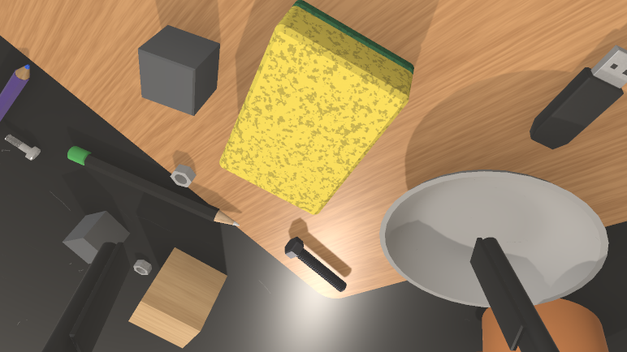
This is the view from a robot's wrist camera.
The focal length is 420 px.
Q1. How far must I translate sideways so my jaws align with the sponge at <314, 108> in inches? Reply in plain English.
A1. Maybe 0.2 inches right.

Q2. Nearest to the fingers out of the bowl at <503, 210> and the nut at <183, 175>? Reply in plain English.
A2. The bowl sits closer.

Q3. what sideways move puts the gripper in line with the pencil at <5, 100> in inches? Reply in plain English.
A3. Maybe 7.2 inches left.

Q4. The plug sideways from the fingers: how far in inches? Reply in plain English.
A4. 4.4 inches right.

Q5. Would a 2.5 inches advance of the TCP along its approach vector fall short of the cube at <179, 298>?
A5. yep

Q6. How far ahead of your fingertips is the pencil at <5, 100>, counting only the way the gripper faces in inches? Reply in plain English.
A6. Around 6.0 inches to go.

